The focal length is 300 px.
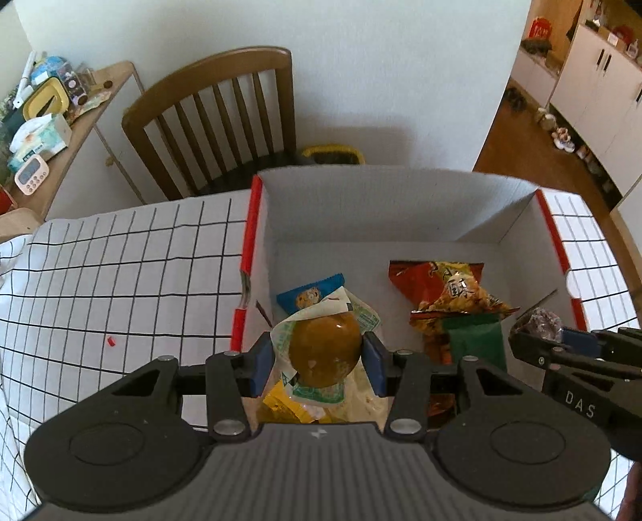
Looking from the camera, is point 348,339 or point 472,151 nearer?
point 348,339

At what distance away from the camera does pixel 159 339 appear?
290 millimetres

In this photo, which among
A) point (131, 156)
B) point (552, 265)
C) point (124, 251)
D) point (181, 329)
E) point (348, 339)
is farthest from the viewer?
point (131, 156)

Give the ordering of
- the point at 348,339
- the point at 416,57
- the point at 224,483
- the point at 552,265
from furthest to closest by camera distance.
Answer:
the point at 416,57
the point at 552,265
the point at 348,339
the point at 224,483

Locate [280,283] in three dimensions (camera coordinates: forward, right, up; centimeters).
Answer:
(31.4, -3.9, -1.7)

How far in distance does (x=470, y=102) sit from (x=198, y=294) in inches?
45.13

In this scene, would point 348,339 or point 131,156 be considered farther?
point 131,156

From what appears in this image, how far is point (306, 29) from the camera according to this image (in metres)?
0.665

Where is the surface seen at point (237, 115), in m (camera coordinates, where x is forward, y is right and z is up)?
(0.753, -0.227, 0.429)

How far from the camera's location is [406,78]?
836 mm

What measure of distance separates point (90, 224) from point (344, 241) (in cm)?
39.4

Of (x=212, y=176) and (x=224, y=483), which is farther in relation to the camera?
(x=212, y=176)

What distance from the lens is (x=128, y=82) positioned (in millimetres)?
629

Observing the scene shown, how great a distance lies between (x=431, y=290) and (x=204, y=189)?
2.561 feet

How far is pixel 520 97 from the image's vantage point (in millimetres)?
1725

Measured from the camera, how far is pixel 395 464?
0.047m

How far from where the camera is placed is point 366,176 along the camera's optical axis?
250mm

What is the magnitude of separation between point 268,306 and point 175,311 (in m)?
0.118

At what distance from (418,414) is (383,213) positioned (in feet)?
0.809

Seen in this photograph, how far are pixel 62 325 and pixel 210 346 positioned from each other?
24.1 cm

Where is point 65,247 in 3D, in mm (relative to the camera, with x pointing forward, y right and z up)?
(354, -405, 30)

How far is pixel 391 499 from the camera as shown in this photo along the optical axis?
39 millimetres

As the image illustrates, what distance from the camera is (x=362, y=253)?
32.6cm
